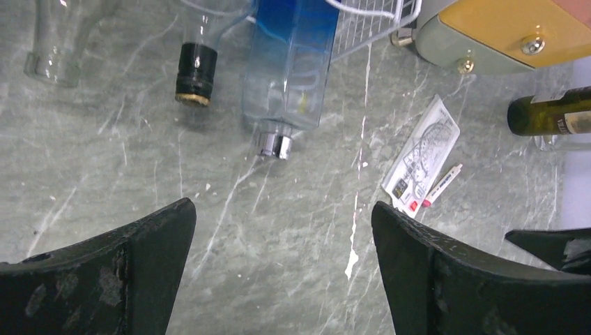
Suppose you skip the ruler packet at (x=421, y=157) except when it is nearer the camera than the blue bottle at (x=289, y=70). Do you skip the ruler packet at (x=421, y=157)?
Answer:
Yes.
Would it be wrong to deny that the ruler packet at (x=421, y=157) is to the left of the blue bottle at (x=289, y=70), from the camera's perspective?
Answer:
No.
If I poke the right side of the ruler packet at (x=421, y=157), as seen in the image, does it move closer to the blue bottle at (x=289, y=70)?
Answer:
Yes.
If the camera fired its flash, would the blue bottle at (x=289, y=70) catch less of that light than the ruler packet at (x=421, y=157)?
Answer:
No.
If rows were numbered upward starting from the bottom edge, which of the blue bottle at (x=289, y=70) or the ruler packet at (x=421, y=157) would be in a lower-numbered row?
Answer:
The ruler packet.
